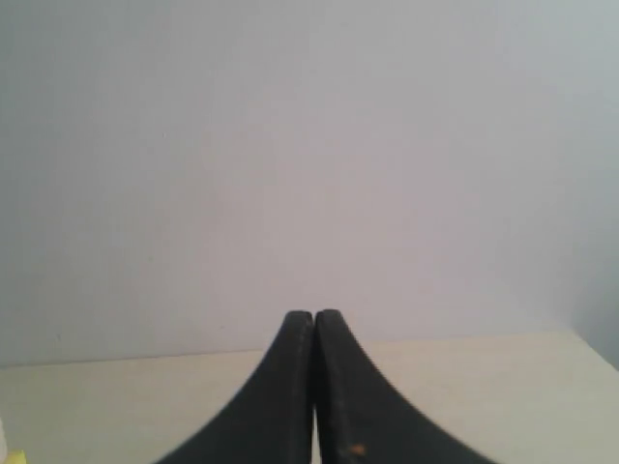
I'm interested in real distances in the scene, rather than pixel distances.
**Let me check the distance from the spot at pixel (355, 387) to the spot at pixel (190, 245).**
About 62.9 cm.

**Let me check the distance from the spot at pixel (249, 136) to the spot at pixel (438, 88).**
About 25.9 cm.

**Let me check the distance from the spot at pixel (43, 216) to the spot at pixel (162, 89).**
About 24.6 cm.

**Estimate the camera's range to the spot at pixel (378, 349).**
It's roughly 72.9 cm from the lens.

